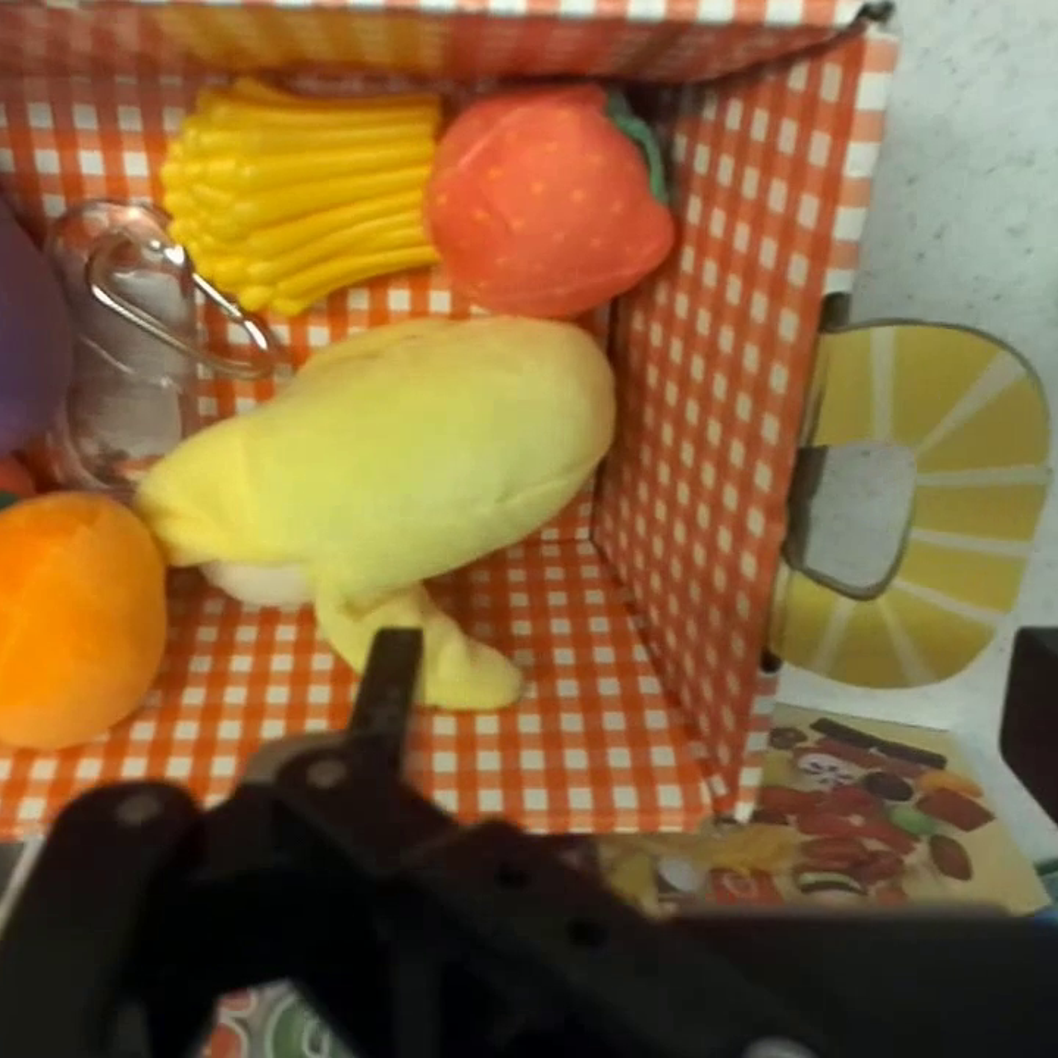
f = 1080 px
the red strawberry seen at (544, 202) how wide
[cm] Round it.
Something like 5 cm.
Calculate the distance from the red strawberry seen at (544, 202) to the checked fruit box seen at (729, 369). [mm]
~52 mm
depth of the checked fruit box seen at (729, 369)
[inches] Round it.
The checked fruit box seen at (729, 369) sits about 9 in away.
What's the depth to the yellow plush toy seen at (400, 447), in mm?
I'd estimate 242 mm.
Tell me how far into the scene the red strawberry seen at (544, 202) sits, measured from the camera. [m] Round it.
The depth is 0.22 m.
